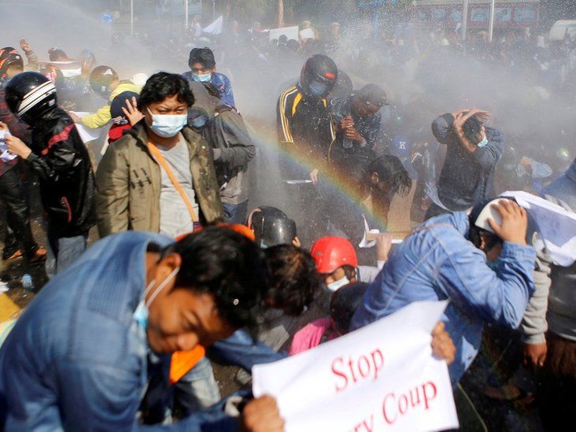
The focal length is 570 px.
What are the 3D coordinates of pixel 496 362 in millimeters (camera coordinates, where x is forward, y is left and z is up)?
(3515, -1272, -892)

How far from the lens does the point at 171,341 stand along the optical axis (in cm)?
160

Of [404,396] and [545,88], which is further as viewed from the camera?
[545,88]

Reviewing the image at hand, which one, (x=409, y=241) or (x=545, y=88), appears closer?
(x=409, y=241)

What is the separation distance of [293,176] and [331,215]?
2.58ft

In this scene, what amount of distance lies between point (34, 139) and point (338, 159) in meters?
3.62

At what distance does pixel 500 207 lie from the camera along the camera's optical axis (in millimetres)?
2627

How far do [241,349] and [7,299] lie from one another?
3705 millimetres

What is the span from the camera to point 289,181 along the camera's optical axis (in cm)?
718

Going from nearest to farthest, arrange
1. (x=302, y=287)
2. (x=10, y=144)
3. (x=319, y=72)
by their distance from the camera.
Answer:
(x=302, y=287) → (x=10, y=144) → (x=319, y=72)

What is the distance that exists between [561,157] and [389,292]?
8.82m

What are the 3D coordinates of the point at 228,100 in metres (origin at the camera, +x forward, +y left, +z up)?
(7.18, 0.75, 1.46)

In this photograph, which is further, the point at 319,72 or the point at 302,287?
the point at 319,72

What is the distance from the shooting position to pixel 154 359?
5.57 ft

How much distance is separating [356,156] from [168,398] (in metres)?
4.69

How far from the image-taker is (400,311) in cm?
201

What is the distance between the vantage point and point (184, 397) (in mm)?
2694

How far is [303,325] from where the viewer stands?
404 centimetres

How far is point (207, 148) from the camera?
398 cm

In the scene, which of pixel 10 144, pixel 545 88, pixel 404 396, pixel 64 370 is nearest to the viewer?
pixel 64 370

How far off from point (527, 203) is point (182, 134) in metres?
2.20

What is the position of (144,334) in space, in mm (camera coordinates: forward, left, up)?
(1571, 399, -330)

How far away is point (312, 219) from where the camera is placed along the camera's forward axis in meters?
7.09
